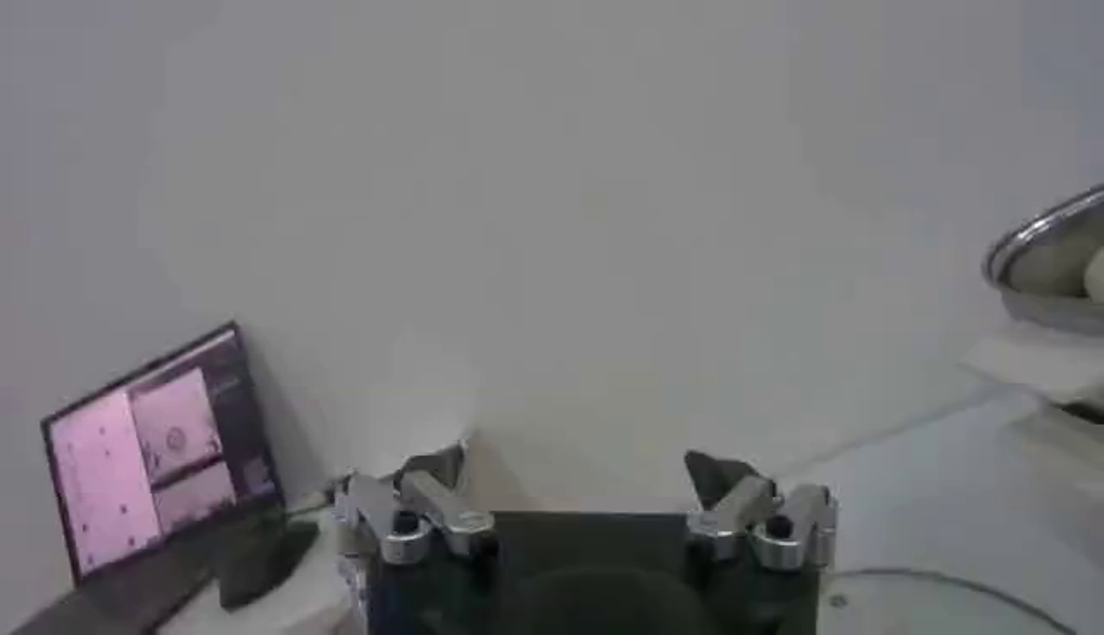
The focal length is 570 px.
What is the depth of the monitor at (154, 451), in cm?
81.8
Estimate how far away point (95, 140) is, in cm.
76.2
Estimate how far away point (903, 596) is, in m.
0.44
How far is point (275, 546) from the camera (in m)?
0.51
